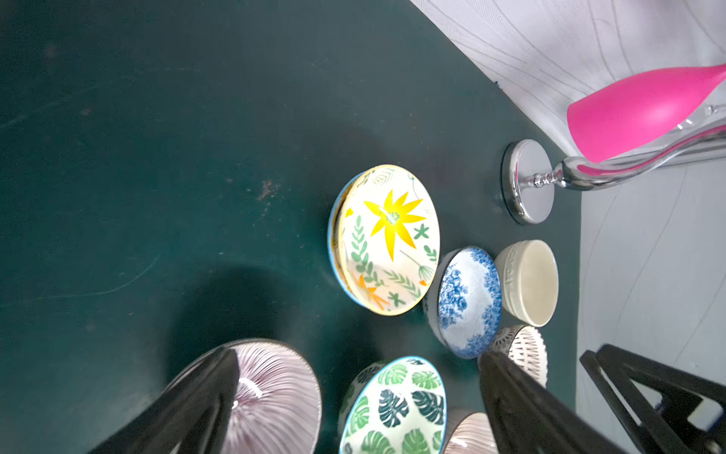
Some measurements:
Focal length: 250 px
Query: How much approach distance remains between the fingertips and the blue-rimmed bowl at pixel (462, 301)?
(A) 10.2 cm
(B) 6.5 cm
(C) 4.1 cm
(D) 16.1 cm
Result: (D) 16.1 cm
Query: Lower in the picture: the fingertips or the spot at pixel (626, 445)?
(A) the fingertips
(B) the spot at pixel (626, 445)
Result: (B) the spot at pixel (626, 445)
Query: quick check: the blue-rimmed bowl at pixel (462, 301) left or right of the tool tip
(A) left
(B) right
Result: (B) right
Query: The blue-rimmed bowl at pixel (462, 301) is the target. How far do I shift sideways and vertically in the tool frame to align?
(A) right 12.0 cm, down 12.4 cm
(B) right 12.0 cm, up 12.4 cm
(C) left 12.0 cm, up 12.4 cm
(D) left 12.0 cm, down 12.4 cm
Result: (A) right 12.0 cm, down 12.4 cm
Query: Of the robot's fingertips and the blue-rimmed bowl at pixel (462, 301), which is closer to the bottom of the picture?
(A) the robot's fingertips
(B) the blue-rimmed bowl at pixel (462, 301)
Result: (A) the robot's fingertips
